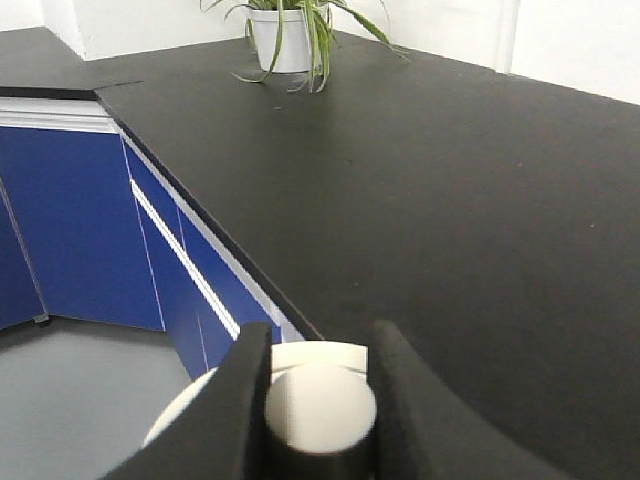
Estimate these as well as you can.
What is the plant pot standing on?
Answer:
The dark countertop
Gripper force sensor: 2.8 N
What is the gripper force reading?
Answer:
2.8 N
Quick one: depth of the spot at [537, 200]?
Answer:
64.8 centimetres
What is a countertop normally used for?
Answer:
It gives a flat surface for working on or putting things on.
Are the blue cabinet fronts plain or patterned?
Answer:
Plain
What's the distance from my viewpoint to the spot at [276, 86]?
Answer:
112.9 centimetres
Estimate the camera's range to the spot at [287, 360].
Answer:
14.9 centimetres
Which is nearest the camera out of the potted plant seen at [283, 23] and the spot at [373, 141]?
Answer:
The spot at [373, 141]
